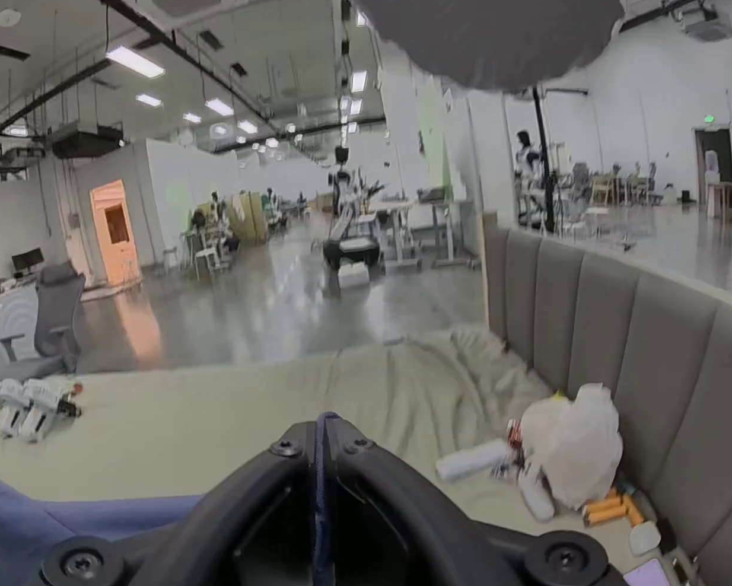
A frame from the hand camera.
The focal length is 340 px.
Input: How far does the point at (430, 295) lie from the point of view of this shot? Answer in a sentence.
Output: Relative to the camera, the point at (430, 295) sits at a depth of 299.0 cm.
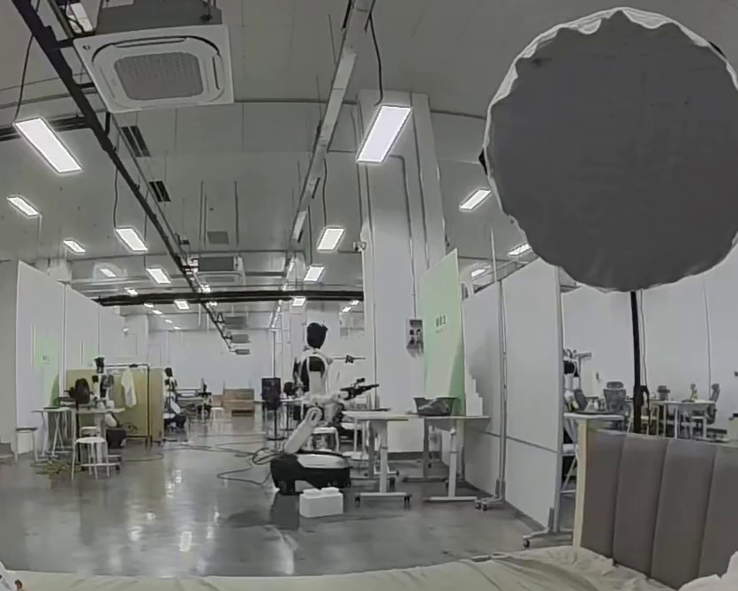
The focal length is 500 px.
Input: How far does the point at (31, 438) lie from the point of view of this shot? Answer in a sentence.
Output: Relative to the camera, the point at (31, 438) sits at a depth of 563.0 cm.
